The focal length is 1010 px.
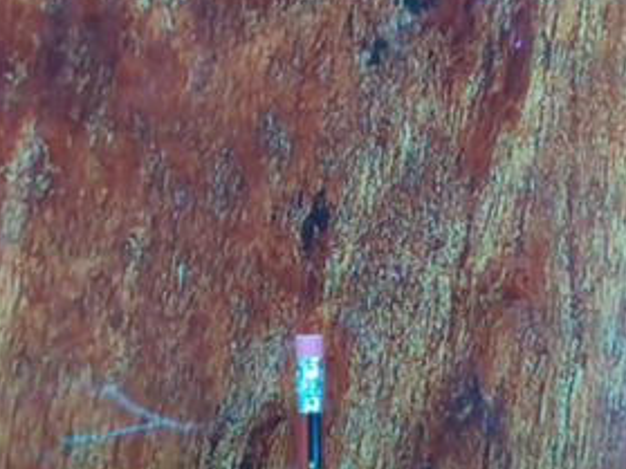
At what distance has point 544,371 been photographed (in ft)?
0.993

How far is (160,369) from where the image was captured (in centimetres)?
30.3

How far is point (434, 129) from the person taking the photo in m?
0.306

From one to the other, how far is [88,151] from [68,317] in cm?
5.0

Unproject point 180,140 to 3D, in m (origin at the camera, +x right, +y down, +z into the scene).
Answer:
(-0.040, -0.028, 0.306)

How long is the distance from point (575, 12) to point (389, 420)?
13.5 centimetres

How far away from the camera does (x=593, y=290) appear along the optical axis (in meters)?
0.303

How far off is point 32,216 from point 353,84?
104mm

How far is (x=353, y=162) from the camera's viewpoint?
30.6cm

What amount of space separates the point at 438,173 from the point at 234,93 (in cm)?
6.6

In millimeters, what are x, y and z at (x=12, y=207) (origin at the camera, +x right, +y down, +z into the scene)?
(-90, -8, 306)

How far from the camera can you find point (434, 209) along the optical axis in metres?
0.305

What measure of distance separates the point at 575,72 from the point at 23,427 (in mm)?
196

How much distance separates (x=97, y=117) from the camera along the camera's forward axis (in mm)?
307

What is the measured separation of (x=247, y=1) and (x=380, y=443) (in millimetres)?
138

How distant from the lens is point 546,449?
0.302 meters

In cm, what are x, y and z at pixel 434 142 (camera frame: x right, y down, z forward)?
(3.6, -2.8, 30.6)

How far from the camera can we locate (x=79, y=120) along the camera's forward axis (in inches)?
12.08
